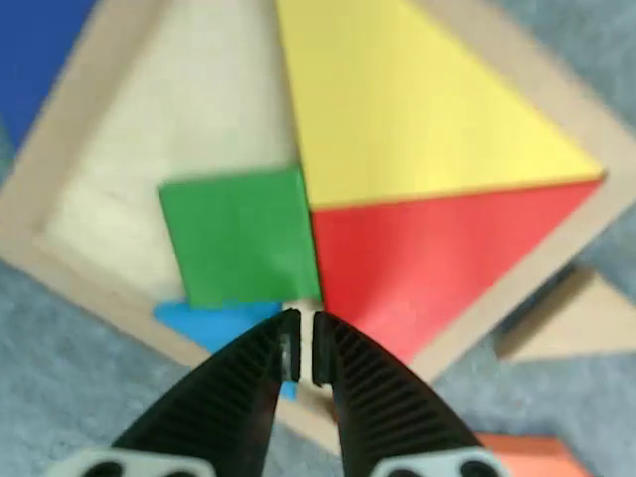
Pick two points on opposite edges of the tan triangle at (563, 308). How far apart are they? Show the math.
Physical size ≈ 2.0 cm
Opposite edges: (561, 282), (569, 355)
Size in pixels = √((569 - 561)² + (355 - 282)²) = 73 px
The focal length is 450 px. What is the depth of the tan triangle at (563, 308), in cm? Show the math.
Depth = focal length × physical size / size in pixels = 450 × 2.0 / 73 = 12.3 cm
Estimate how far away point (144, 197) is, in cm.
10.9
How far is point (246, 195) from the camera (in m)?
0.102
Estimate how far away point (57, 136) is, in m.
0.099
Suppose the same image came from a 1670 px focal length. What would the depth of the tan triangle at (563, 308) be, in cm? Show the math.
Depth = focal length × physical size / size in pixels = 1670 × 2.0 / 73 = 45.8 cm
